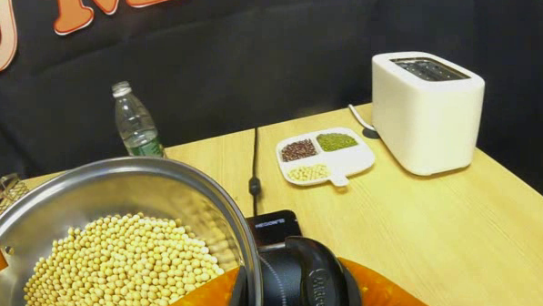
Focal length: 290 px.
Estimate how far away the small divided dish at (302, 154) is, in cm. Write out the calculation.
Physical size ≈ 14.8 cm
Edge pixels: (281, 169), (370, 149)
Apparent size = √((370 − 281)² + (169 − 149)²) = 91 px
Depth = focal length × physical size / apparent size = 290 × 14.8 / 91 = 47.2 cm
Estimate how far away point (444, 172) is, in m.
0.386
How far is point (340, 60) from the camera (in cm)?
65.7
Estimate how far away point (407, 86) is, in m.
0.337
